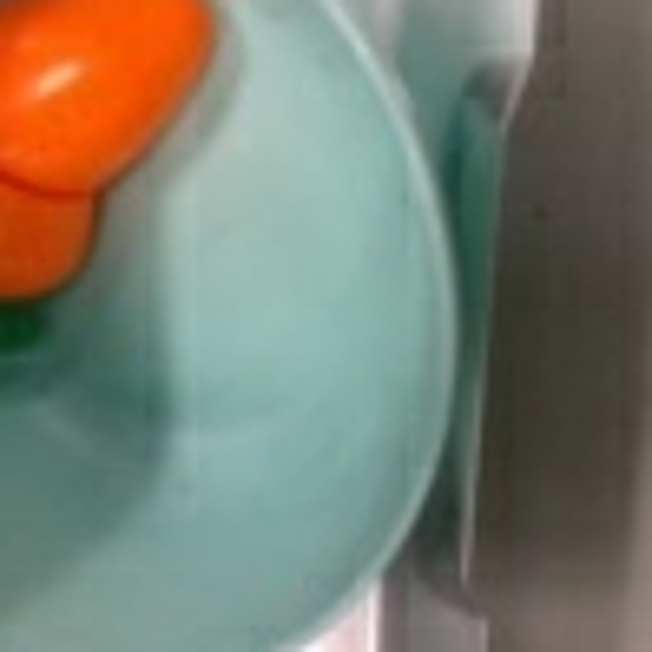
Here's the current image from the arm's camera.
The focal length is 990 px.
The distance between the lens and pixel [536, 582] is 26.2 centimetres.
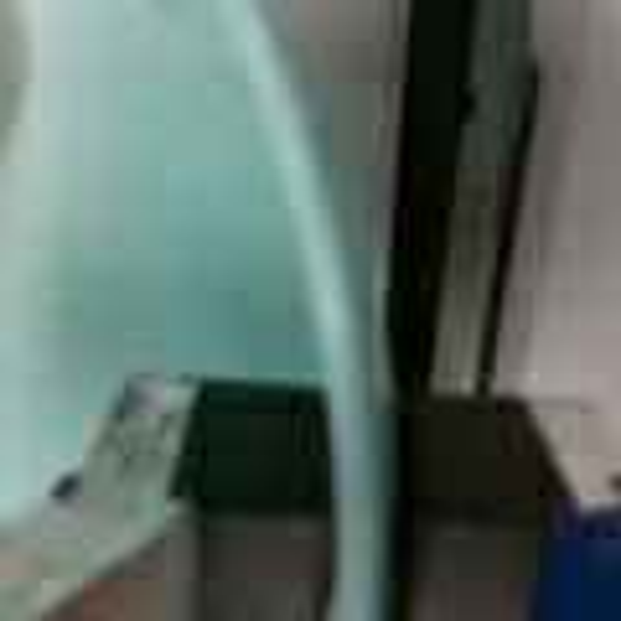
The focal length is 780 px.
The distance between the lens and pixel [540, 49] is 23.7 centimetres.
